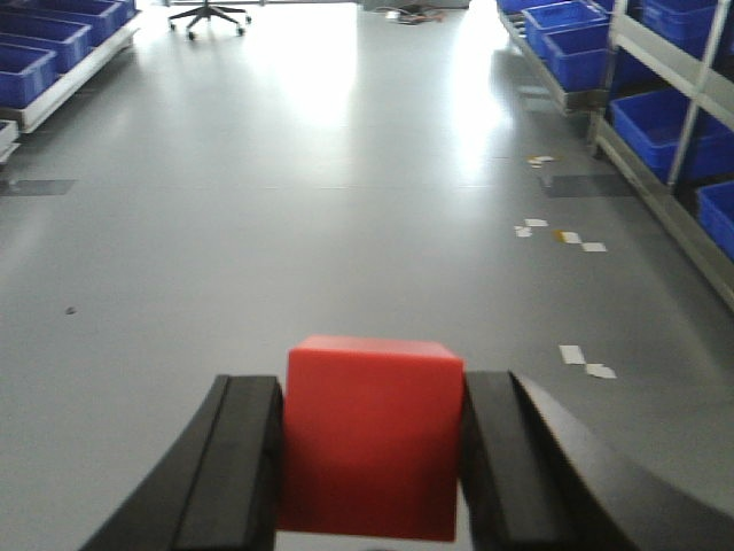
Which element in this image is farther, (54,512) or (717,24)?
(717,24)

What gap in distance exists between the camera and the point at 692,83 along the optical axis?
1.657 metres

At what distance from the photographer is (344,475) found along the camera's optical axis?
105 mm

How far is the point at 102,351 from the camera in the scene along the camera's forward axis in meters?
1.547

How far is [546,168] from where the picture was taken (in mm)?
2347

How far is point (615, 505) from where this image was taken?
0.235ft

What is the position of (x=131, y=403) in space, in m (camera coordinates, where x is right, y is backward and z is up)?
(-0.581, -1.400, -0.363)

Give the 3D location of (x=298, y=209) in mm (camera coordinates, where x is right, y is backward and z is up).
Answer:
(-260, -2135, 177)

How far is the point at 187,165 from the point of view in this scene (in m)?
2.445

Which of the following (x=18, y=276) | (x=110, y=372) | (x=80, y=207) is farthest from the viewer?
(x=80, y=207)

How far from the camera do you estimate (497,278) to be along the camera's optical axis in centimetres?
176.1

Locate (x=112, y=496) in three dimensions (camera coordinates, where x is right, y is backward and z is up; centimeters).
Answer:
(-53.7, -120.3, -50.8)

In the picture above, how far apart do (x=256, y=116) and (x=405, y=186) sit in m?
1.050

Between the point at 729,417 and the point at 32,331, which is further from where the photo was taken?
the point at 32,331

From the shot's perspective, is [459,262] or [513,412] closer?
[513,412]

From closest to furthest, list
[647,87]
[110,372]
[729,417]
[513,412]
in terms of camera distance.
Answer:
[513,412]
[729,417]
[110,372]
[647,87]

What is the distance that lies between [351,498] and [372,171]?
90.56 inches

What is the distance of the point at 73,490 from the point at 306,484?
1.349 metres

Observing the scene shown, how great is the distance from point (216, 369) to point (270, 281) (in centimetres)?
37.5

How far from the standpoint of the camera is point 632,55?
2.226 metres

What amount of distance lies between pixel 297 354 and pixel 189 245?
1.943 meters

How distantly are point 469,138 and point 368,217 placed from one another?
0.817 m

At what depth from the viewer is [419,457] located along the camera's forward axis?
10.5 cm
